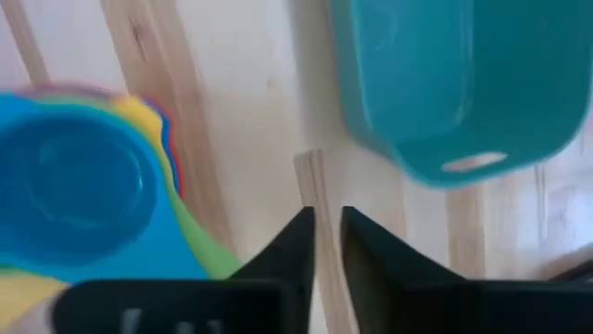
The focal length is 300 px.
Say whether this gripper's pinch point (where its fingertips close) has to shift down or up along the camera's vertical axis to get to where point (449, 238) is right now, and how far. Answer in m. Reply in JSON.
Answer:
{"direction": "down", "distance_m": 0.048}

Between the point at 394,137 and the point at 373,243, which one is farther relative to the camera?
the point at 394,137

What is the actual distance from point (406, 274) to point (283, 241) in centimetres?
3.0

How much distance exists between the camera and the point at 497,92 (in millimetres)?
223

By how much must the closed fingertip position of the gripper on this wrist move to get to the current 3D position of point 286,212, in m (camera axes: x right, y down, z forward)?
(-0.021, 0.014, 0.110)

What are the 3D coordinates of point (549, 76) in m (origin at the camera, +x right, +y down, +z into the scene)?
(0.163, -0.060, 0.192)

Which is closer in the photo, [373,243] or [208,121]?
[373,243]

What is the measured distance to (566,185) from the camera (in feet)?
1.069

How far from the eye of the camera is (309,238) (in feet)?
0.255

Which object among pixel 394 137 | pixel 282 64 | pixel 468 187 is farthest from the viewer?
pixel 468 187

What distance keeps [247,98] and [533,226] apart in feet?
1.082

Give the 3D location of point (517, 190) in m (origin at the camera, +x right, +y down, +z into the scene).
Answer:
(0.220, 0.023, 0.301)

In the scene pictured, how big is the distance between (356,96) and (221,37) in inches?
3.59

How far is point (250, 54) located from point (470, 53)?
0.576 feet

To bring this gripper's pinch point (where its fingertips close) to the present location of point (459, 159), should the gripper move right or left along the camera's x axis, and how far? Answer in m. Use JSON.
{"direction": "right", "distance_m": 0.095}

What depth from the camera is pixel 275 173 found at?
0.211m

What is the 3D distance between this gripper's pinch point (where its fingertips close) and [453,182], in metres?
0.089

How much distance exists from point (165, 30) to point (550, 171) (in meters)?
0.381

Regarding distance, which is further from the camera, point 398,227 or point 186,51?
point 398,227

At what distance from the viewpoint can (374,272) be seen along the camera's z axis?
0.070 m

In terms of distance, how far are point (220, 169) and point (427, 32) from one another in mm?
187

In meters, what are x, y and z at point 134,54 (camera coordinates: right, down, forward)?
(-0.096, -0.066, 0.171)

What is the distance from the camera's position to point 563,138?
182mm

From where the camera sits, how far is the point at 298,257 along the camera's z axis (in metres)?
0.067

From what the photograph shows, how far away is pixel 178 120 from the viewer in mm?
185

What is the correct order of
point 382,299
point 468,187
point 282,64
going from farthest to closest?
point 468,187
point 282,64
point 382,299

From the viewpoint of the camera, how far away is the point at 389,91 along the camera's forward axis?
0.227 metres
